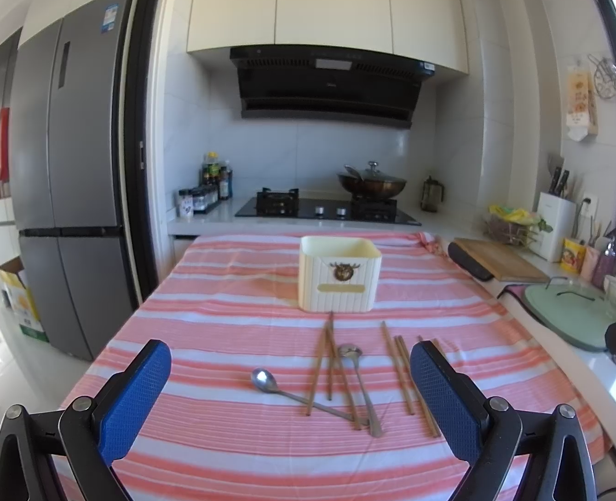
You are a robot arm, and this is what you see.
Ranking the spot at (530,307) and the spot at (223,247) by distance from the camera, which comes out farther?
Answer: spot at (223,247)
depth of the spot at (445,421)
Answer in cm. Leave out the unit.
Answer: 7.4
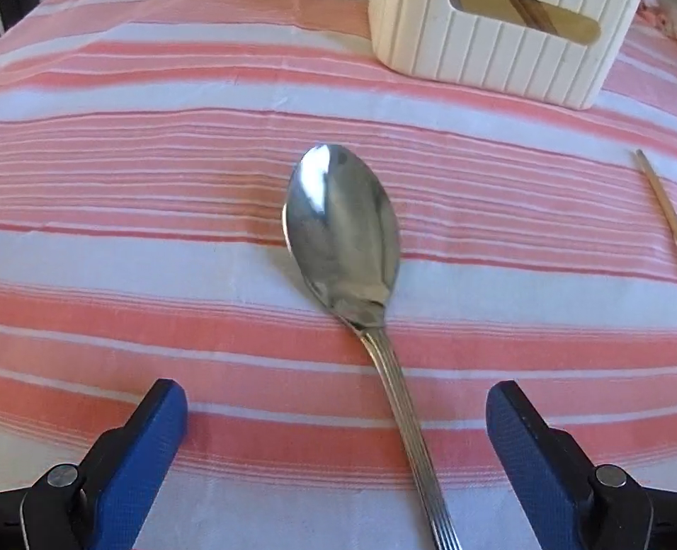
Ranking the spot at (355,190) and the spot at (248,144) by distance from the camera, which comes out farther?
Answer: spot at (248,144)
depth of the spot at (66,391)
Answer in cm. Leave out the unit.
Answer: 11.3
